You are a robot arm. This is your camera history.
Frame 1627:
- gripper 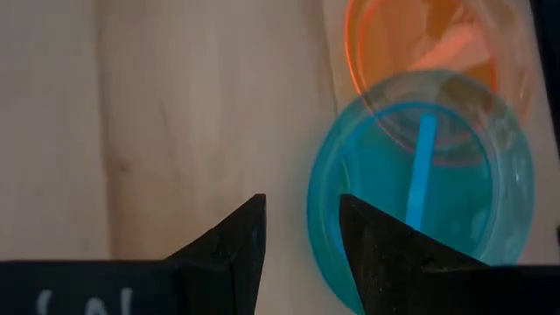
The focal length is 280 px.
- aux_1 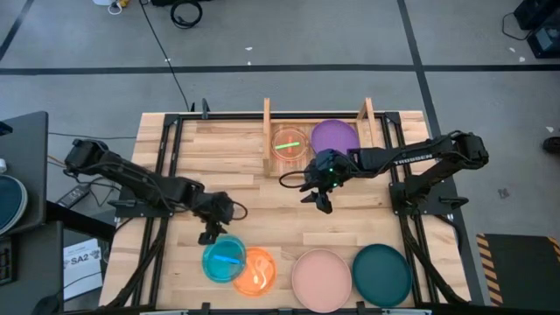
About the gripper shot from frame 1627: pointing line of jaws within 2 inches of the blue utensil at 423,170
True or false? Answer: false
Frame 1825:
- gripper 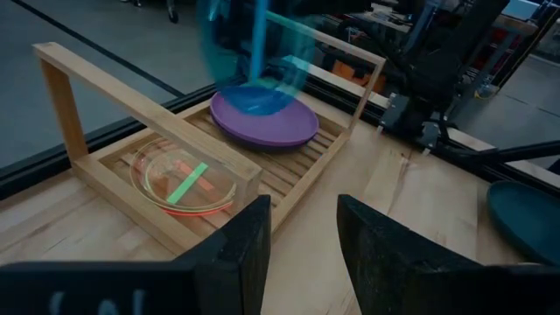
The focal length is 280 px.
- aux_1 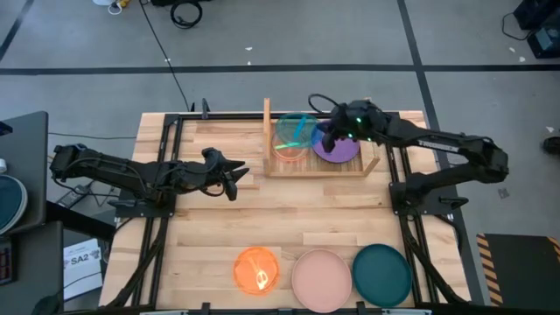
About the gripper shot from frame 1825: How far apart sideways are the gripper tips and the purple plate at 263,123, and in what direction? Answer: left by 1.8 inches
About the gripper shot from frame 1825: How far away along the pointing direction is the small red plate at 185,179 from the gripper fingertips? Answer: 10.5 inches
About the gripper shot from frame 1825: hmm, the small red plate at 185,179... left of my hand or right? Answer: left
